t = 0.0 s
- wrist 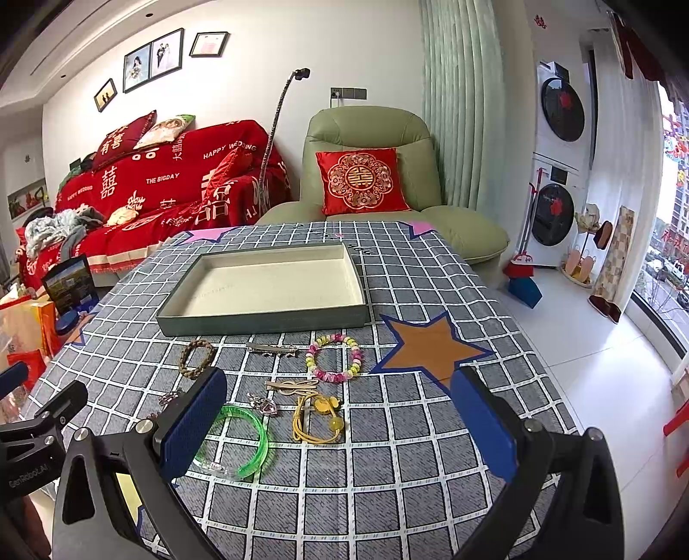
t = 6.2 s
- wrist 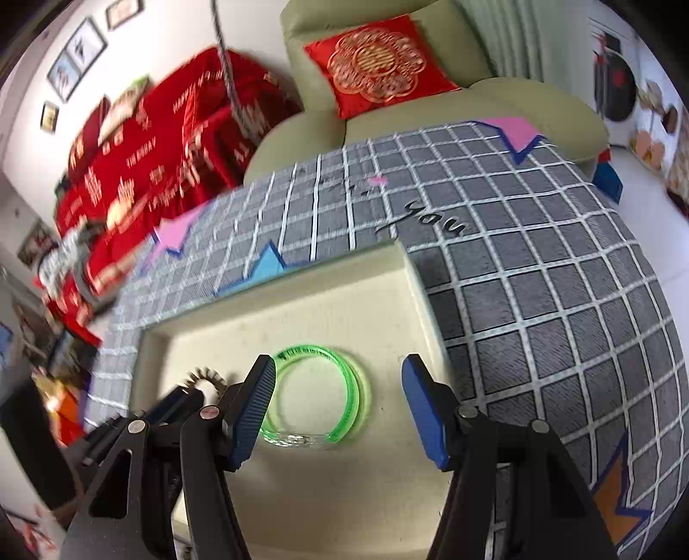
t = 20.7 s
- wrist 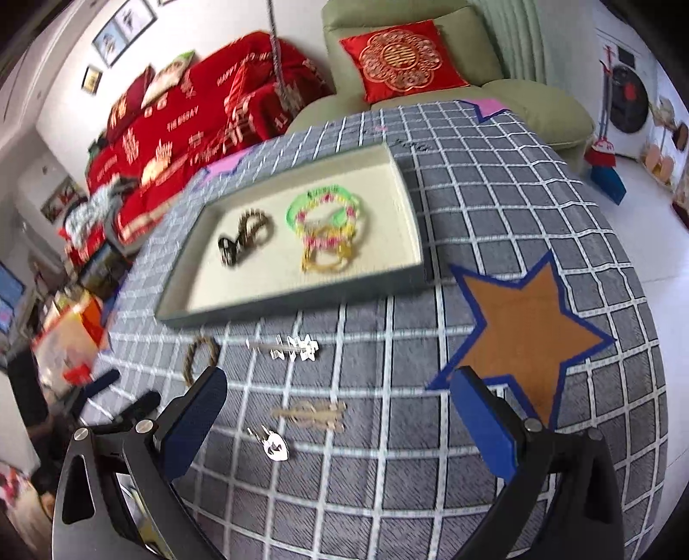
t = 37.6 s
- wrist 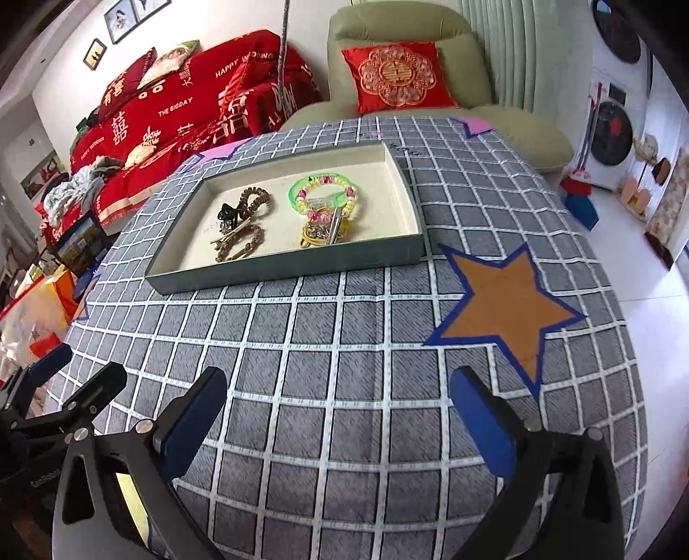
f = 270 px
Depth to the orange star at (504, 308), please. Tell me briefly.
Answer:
0.188 m, roughly.
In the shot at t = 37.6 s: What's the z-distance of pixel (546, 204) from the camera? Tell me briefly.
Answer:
About 0.253 m from the camera.
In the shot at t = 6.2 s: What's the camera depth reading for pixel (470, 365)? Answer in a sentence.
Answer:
It's about 0.152 m away.
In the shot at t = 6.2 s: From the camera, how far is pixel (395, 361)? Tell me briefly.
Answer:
Looks like 0.170 m.
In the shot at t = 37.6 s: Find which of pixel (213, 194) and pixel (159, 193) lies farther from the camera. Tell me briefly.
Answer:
Looks like pixel (159, 193).
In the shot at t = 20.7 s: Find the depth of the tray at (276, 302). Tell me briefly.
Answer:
Somewhere near 0.214 m.
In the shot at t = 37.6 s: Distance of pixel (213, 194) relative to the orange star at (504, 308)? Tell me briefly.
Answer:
About 0.428 m, straight-line.
